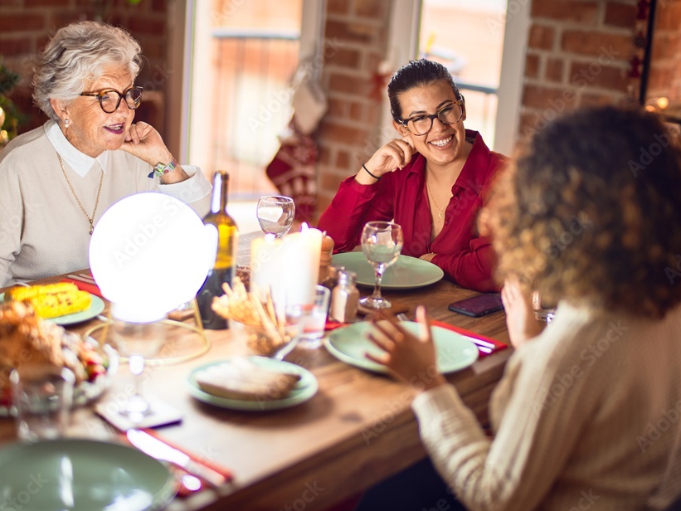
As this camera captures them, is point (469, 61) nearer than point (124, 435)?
No

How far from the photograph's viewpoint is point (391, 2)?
373 cm

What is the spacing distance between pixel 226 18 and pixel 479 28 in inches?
71.6

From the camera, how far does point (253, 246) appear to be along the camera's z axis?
1840 millimetres

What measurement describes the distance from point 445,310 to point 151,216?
714 millimetres

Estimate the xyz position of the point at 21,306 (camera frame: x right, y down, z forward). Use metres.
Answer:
(-0.53, 0.09, 1.54)

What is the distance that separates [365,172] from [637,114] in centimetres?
125

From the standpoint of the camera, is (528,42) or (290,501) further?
(528,42)

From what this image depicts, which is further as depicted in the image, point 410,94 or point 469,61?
point 469,61

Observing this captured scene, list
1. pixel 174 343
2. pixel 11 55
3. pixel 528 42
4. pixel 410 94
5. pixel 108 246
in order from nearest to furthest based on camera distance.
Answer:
pixel 174 343
pixel 108 246
pixel 410 94
pixel 528 42
pixel 11 55

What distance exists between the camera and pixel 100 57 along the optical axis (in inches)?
90.6

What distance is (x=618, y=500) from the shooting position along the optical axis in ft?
4.48

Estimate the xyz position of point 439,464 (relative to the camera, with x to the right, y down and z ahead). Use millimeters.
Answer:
(151, 318, 1402)

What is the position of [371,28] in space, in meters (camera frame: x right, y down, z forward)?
(0.13, -0.93, 3.77)

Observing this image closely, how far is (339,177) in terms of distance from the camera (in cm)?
399

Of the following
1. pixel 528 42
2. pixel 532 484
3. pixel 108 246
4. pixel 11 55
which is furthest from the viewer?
pixel 11 55

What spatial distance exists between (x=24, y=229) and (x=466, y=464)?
1.34 m

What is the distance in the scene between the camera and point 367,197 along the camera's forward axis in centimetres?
255

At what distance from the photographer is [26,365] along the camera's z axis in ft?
4.78

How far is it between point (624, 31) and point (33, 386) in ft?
8.33

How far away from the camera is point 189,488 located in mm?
1223

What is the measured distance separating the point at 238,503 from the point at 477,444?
0.38m

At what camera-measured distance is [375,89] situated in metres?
3.80
